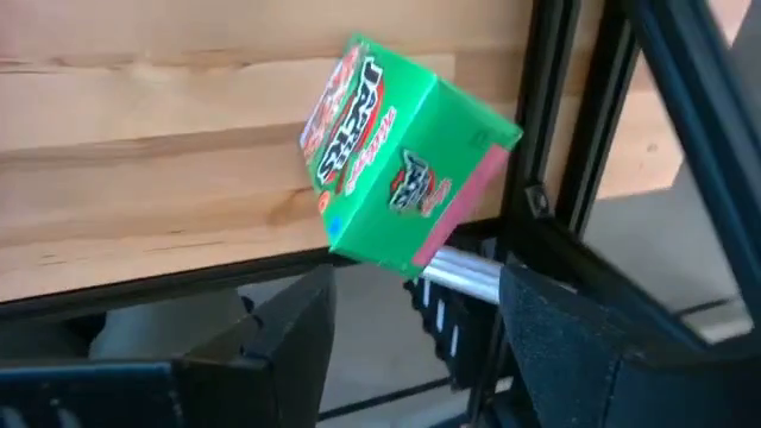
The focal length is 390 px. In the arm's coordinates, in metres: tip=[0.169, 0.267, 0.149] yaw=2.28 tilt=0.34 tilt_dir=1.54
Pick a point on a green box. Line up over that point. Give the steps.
Green box: pixel (404, 167)
Where the gripper would land: (387, 202)
Gap right in the image ≈ 0.007 m
Gap up in the image ≈ 0.013 m
Image right, in the arm's axes = (cos(yaw), sin(yaw)) = (cos(2.28), sin(2.28)) = (-0.651, 0.759)
Image up, in the arm's axes = (-sin(yaw), cos(yaw)) = (-0.759, -0.651)
Move = gap right × image right + gap up × image up = 0.007 × (-0.651, 0.759) + 0.013 × (-0.759, -0.651) = (-0.014, -0.003) m
Goal = tip + move = (0.169, 0.267) + (-0.014, -0.003) = (0.155, 0.264) m
Length of the move = √((-0.014)² + (-0.003)²) = 0.014 m
Already lined up (within 0.02 m)? 0.014 < 0.02, so yes
